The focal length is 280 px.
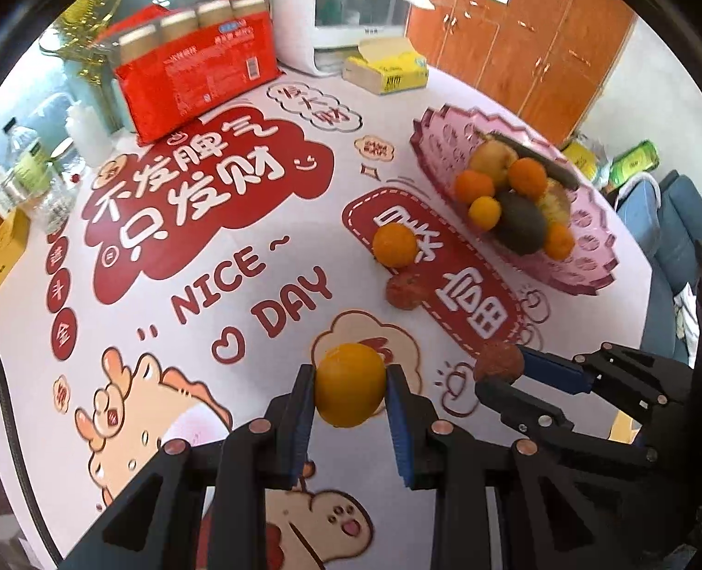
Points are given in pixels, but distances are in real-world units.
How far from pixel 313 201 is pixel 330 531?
0.968 ft

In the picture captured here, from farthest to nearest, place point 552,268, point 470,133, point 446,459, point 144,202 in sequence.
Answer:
1. point 470,133
2. point 144,202
3. point 552,268
4. point 446,459

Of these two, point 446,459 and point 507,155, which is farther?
point 507,155

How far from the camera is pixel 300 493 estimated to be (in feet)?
0.525

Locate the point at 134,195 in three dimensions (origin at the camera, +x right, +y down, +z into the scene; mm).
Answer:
(-273, -119, 270)

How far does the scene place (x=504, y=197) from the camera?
0.832 ft

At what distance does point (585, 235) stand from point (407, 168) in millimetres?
240

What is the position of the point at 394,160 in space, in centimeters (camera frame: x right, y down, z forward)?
(5.4, -15.3, 32.2)

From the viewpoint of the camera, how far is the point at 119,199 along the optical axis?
266mm

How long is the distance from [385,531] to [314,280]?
21.4 centimetres

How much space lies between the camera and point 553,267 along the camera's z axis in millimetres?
242

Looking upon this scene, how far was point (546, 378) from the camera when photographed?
13.0cm

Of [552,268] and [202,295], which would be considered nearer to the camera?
[202,295]

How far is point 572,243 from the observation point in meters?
0.232

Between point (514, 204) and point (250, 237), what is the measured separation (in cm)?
26.2

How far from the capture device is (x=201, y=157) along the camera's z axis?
30.4cm

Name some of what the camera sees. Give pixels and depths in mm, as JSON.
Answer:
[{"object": "printed white-and-red desk", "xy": [255, 229], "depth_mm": 256}, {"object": "round yellow-orange citrus fruit", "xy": [350, 384], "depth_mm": 102}]

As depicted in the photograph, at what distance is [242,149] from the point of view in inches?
12.32
